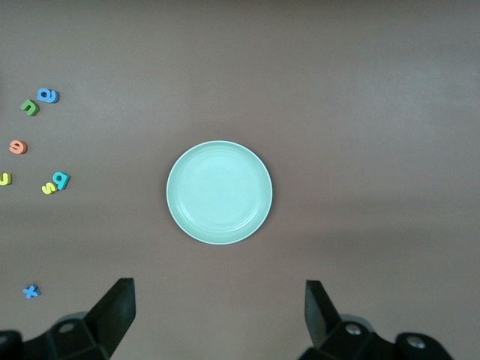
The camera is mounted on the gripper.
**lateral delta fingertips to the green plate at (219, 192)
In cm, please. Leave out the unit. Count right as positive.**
-2.9

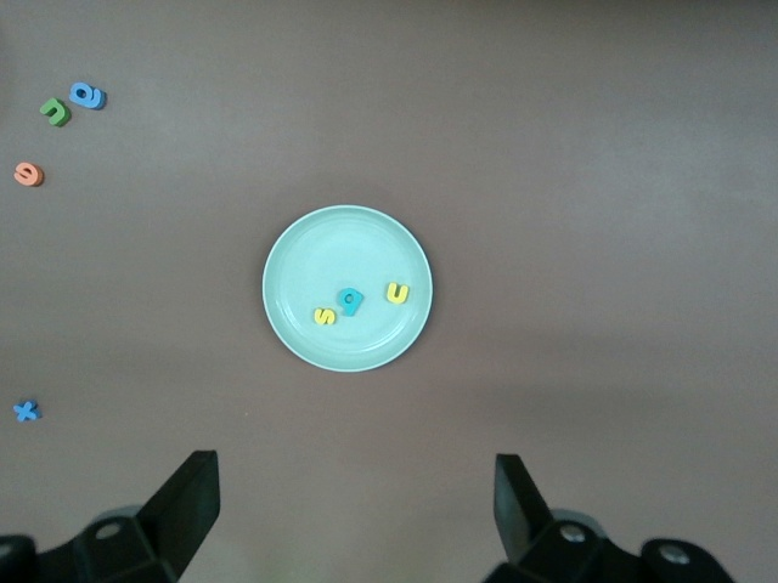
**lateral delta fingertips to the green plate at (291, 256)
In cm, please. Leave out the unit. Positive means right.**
-10.5

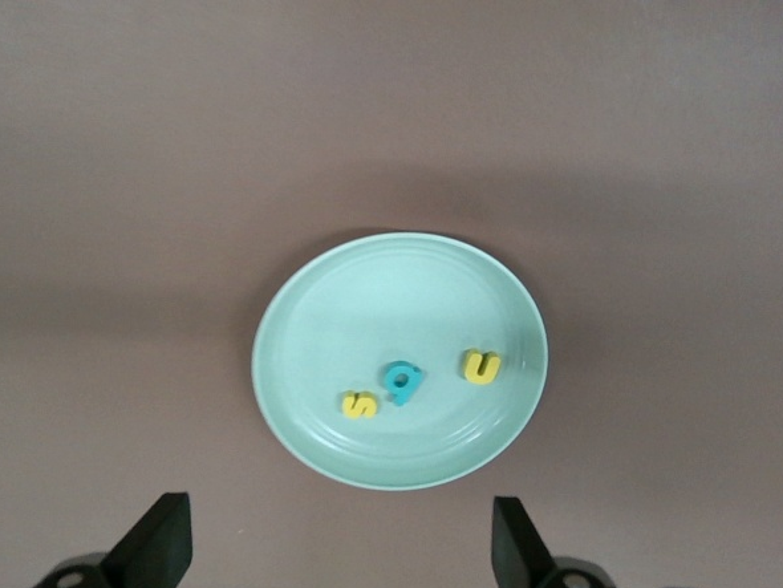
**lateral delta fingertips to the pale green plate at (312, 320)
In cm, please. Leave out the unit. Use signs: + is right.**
-3.3

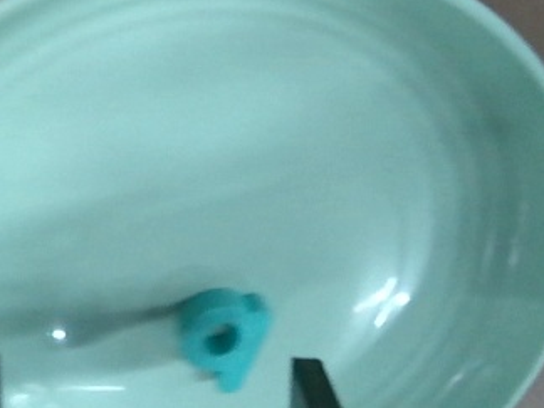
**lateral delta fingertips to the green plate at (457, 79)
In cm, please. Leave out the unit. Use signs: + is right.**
7.3

